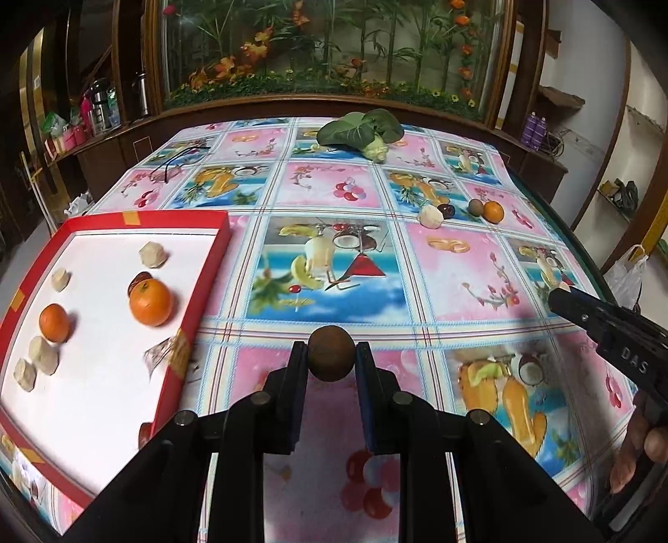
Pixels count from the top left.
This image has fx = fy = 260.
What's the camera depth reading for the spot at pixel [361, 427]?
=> 13.2cm
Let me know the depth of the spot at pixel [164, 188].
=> 30.0cm
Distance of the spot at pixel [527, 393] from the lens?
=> 14.2cm
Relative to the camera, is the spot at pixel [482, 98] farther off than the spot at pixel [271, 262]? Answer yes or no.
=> yes
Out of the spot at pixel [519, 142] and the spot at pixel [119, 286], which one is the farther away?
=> the spot at pixel [519, 142]
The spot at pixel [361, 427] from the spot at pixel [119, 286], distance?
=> 22.3cm
